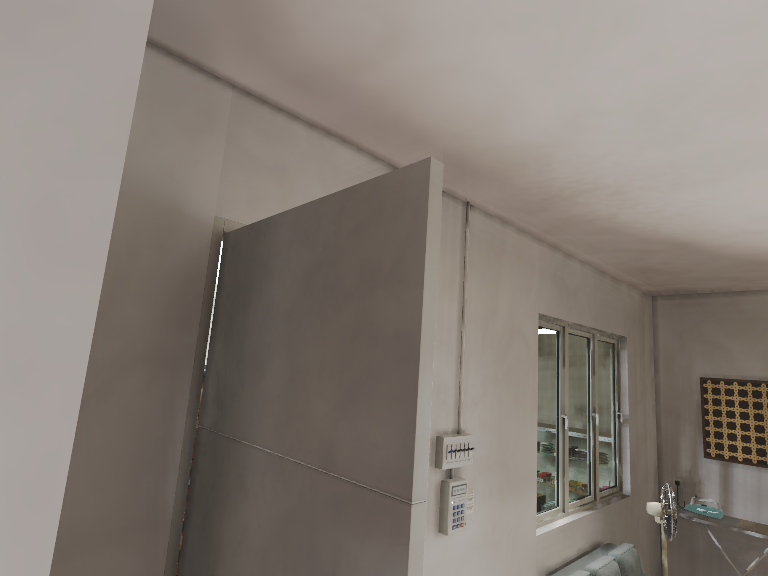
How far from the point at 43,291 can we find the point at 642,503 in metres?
4.959

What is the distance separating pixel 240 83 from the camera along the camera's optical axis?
1.564 metres

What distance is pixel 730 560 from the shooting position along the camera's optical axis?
146.45 inches

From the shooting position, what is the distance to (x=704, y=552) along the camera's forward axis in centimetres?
410.5

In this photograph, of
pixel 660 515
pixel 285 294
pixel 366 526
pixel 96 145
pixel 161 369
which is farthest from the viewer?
pixel 660 515

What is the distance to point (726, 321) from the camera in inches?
168.44

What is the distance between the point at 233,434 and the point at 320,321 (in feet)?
1.535

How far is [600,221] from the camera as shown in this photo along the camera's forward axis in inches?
104.81

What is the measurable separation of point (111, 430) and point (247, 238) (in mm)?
656

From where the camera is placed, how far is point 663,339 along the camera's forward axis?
15.194ft

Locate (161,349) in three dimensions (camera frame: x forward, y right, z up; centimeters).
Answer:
(134.3, -66.9, -18.5)

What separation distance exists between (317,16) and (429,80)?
41.7 centimetres

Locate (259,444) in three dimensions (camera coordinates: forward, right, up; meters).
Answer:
(1.123, -0.313, -0.394)

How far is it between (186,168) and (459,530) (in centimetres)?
198.5

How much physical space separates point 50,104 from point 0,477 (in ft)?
1.247

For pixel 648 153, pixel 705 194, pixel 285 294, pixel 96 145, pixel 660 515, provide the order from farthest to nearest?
pixel 660 515
pixel 705 194
pixel 648 153
pixel 285 294
pixel 96 145

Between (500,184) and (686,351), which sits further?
(686,351)

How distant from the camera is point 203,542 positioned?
4.085 ft

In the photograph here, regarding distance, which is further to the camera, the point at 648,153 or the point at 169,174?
the point at 648,153

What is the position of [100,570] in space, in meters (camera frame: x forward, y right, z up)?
(1.195, -0.759, -0.756)

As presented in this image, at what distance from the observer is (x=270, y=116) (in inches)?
65.66

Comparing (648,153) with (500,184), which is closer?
(648,153)

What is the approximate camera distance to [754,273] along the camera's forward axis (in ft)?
11.747
